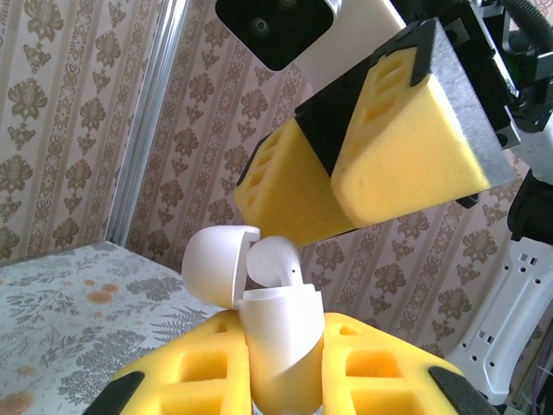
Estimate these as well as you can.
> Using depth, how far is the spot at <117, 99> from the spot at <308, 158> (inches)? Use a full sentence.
The Euclidean distance from the spot at <117, 99> to the spot at <308, 158> measures 29.7 inches.
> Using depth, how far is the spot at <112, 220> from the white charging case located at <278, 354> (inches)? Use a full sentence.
The Euclidean distance from the spot at <112, 220> to the white charging case located at <278, 354> measures 35.7 inches.
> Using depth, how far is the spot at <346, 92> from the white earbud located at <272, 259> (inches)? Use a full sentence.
The Euclidean distance from the spot at <346, 92> to the white earbud located at <272, 259> measures 3.7 inches.
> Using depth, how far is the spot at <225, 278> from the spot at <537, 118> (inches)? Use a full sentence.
The Euclidean distance from the spot at <225, 278> to the spot at <537, 118> measures 10.6 inches.
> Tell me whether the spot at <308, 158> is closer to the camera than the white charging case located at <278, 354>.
No.
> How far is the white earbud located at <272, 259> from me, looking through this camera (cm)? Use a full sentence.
Along the camera's viewing axis, the white earbud located at <272, 259> is 8.7 centimeters out.
